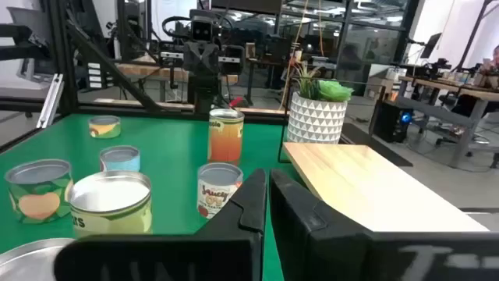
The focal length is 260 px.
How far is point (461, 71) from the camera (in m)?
3.283
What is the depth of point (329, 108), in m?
0.555
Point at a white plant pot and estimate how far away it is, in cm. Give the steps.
Position in the image: (316, 116)
Opposite edges: (290, 116), (341, 125)
Span in the image = √((341 - 290)² + (125 - 116)²) = 52 px
Real span ≈ 11.9 cm
Depth = focal length · real span / span in the image = 260 · 11.9 / 52 = 59.5 cm
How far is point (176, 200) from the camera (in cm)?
36.3
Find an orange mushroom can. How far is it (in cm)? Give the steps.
Position in the image: (226, 118)
Opposite edges: (209, 135), (241, 137)
Span in the image = √((241 - 209)² + (137 - 135)²) = 32 px
Real span ≈ 6.1 cm
Depth = focal length · real span / span in the image = 260 · 6.1 / 32 = 49.6 cm
